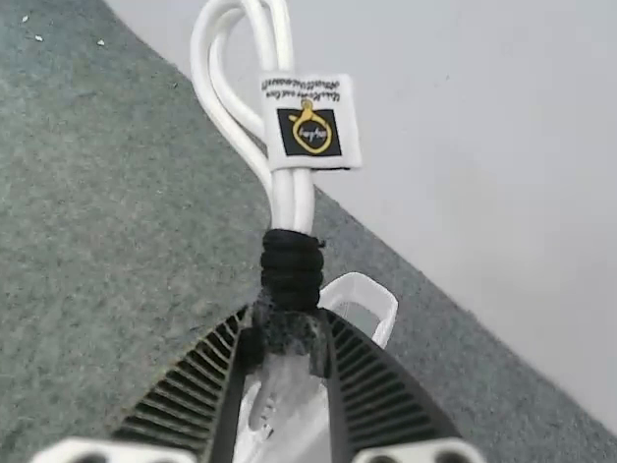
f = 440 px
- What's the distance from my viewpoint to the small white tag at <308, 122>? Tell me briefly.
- Along the camera's viewing axis, the small white tag at <308, 122> is 12.5 cm out.
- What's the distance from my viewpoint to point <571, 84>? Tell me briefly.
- Along the camera's viewing axis, point <571, 84> is 34.3 cm out.
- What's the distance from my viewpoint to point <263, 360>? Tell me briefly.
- Along the camera's viewing axis, point <263, 360> is 11.9 cm out.
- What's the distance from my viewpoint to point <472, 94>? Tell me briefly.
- Along the camera's viewing axis, point <472, 94> is 39.3 cm out.
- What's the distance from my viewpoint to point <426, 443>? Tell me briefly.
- Along the camera's viewing axis, point <426, 443> is 7.8 cm out.
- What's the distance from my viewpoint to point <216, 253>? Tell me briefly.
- Along the camera's viewing axis, point <216, 253> is 45.4 cm out.
